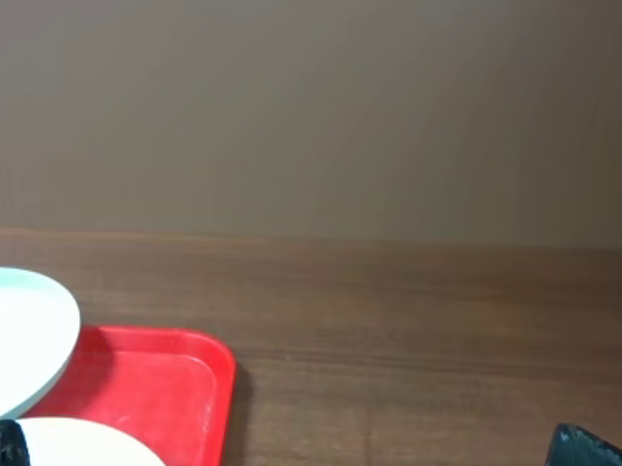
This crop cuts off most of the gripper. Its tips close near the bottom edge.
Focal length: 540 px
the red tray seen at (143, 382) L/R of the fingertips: left
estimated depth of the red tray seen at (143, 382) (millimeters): 383
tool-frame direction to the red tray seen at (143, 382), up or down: down
